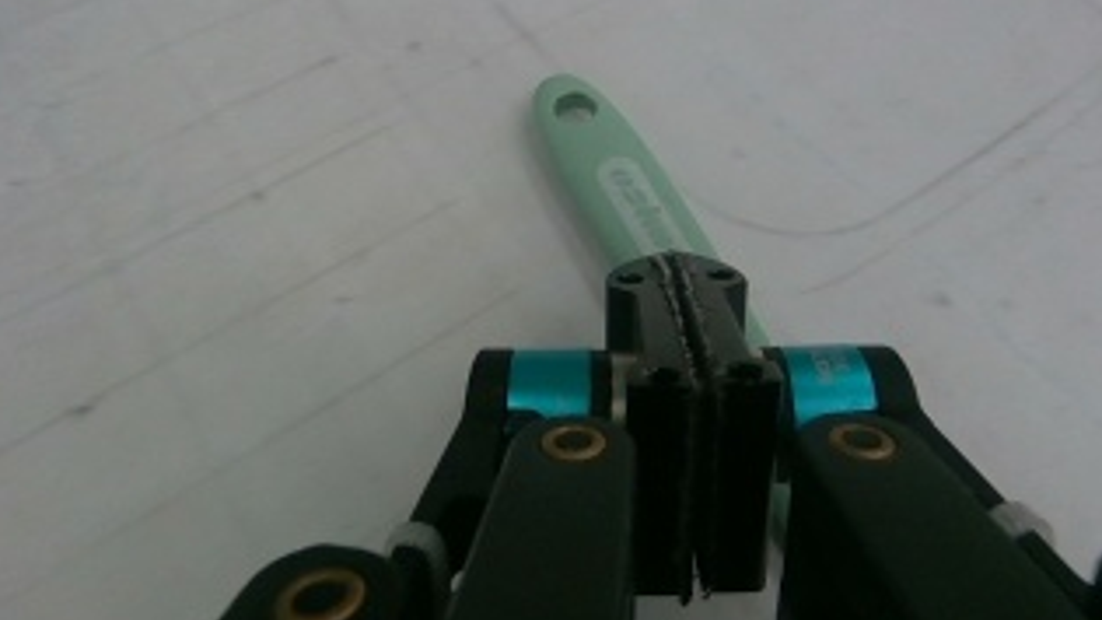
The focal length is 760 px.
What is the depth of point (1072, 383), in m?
0.113
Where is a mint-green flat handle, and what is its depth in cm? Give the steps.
Pixel: (617, 183)
Edge pixels: (574, 209), (651, 155)
Size in pixels = √((651 - 574)² + (209 - 155)²) = 94 px
Real size ≈ 1.6 cm
Distance = focal length × real size / size in pixels = 760 × 1.6 / 94 = 12.9 cm
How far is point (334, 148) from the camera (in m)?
0.126
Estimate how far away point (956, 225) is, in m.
0.125
